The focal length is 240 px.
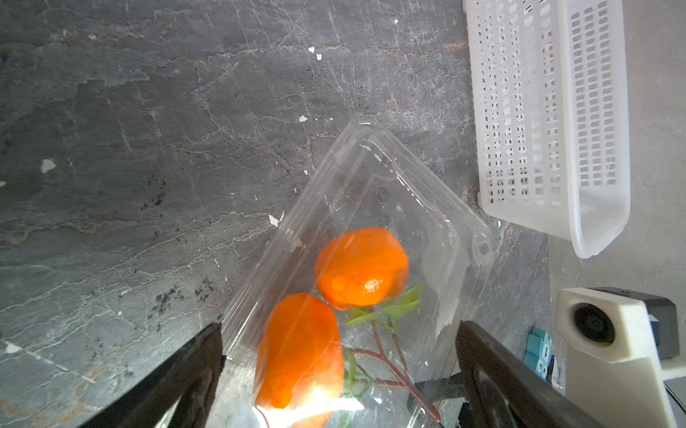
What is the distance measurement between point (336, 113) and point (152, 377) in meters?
0.183

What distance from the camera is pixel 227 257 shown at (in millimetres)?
154

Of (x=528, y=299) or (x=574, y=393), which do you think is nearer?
(x=574, y=393)

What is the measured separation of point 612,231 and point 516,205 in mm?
136

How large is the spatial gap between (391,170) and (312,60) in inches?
4.45

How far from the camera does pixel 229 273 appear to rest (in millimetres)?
155

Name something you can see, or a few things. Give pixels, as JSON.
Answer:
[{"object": "leafy stems", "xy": [389, 348]}]

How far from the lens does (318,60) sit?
0.629 feet

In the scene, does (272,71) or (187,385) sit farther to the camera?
(272,71)

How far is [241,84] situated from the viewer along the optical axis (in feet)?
0.524

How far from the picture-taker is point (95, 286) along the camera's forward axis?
0.397ft

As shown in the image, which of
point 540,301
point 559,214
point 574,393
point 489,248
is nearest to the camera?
point 574,393

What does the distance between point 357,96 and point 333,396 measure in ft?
0.675

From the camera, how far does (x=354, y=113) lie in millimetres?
210

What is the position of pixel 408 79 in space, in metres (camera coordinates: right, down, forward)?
(0.068, -0.121, 0.247)

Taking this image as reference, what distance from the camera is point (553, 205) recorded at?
0.226 m

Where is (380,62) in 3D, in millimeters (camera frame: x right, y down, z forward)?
(37, -127, 228)

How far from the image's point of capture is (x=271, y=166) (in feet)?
0.559
